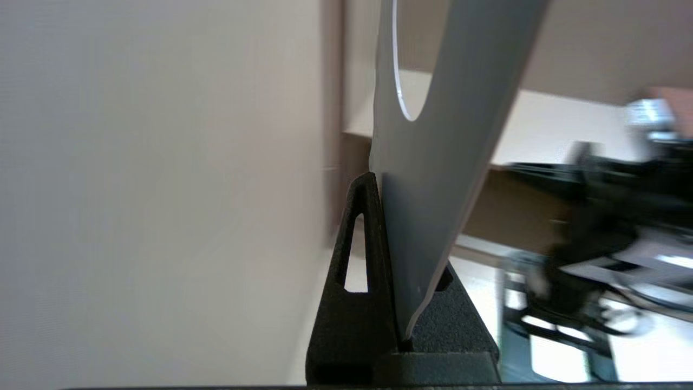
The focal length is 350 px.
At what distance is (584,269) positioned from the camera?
1.397 ft

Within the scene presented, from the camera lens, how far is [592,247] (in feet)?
1.317

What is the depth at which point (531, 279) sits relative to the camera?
51.3 centimetres

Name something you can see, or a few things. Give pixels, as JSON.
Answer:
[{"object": "sign", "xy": [432, 163]}]

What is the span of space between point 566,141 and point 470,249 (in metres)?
0.440

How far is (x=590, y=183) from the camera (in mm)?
381

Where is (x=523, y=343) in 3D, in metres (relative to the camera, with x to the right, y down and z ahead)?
(0.242, 0.201, 0.483)

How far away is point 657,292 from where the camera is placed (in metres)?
0.414

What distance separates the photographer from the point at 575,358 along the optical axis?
48.1 cm

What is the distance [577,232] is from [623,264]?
0.064 meters

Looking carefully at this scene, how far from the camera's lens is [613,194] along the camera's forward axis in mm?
367

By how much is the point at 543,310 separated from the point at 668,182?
0.242 metres

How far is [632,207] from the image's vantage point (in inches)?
14.16

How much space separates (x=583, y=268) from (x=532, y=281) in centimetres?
9.6

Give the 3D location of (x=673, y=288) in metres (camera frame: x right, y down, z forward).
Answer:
(0.376, 0.104, 0.403)
